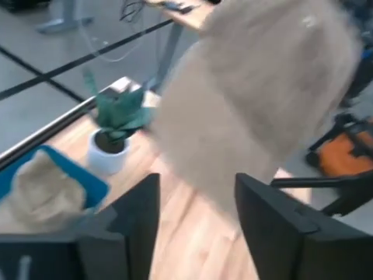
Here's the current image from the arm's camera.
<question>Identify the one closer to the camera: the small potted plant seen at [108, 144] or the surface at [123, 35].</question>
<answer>The small potted plant seen at [108, 144]</answer>
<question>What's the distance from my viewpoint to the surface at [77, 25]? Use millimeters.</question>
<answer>2768 millimeters</answer>
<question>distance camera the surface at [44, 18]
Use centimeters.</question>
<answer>263.3 centimeters</answer>
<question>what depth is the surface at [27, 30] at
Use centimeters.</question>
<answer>237.4 centimeters</answer>
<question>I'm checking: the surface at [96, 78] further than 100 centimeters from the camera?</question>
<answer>Yes</answer>
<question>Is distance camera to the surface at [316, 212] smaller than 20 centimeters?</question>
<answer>Yes</answer>
